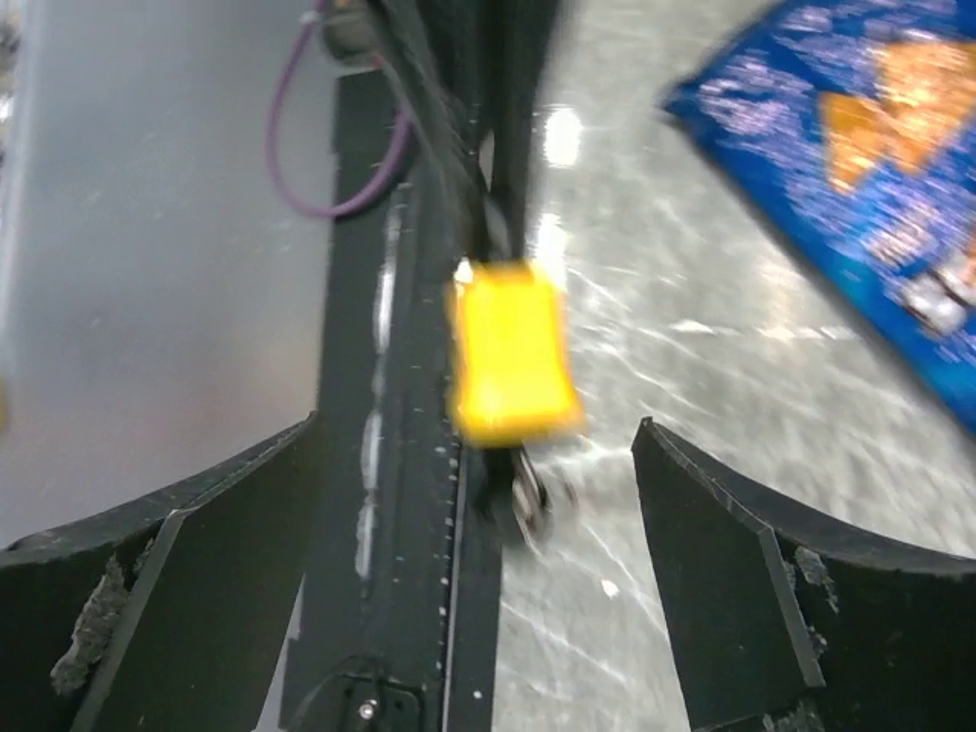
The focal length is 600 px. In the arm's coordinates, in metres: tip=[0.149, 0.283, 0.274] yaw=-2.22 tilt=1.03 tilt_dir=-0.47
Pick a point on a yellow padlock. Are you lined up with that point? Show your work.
Yellow padlock: pixel (513, 397)
Going straight down, the gripper lands at: (603, 438)
Error right in the picture ≈ 0.014 m (measured parallel to the ground, though from here the point appears left of the landing spot)
Error up in the picture ≈ 0.009 m
Picture right, in the arm's axes = (cos(yaw), sin(yaw)) = (cos(-2.22), sin(-2.22)) = (-0.605, -0.797)
Picture up, in the arm's axes = (-sin(yaw), cos(yaw)) = (0.797, -0.605)
Move = error right × picture right + error up × picture up = 0.014 × (-0.605, -0.797) + 0.009 × (0.797, -0.605) = (-0.001, -0.017) m
Target = tip + move = (0.149, 0.283) + (-0.001, -0.017) = (0.148, 0.266) m
Length of the move = √((-0.001)² + (-0.017)²) = 0.017 m
Lined up (within 0.02 m)? 0.017 < 0.02, so yes
